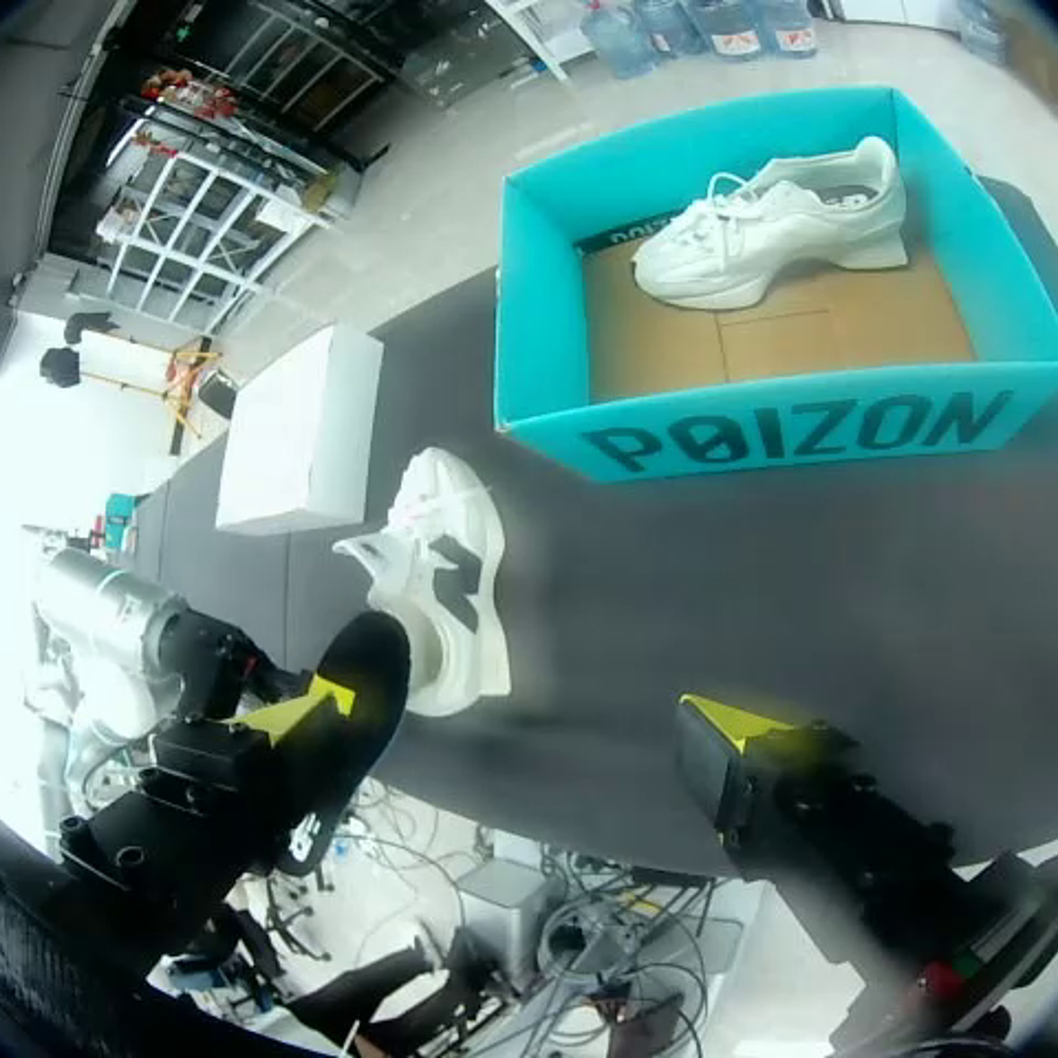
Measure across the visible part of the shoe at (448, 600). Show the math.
Actual size ≈ 23.1 cm
Edge pixels: (398, 494), (493, 695)
Apparent size = √((493 - 398)² + (695 - 494)²) = 222 px
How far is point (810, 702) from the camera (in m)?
0.302
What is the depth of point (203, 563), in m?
1.076
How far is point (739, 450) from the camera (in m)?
0.313
